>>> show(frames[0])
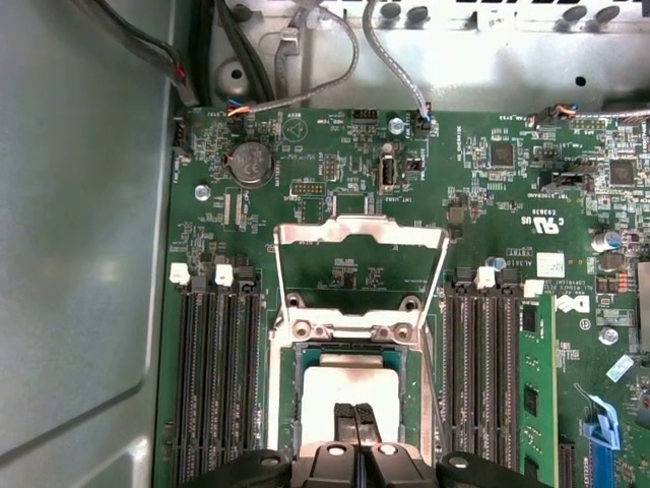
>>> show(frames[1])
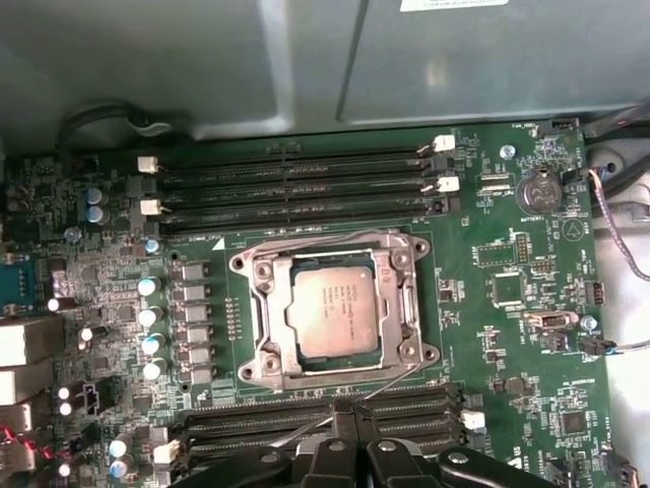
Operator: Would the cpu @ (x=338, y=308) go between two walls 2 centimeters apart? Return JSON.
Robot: {"estimate": false}
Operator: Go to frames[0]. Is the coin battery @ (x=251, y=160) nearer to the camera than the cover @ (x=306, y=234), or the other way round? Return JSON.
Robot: {"estimate": "cover"}
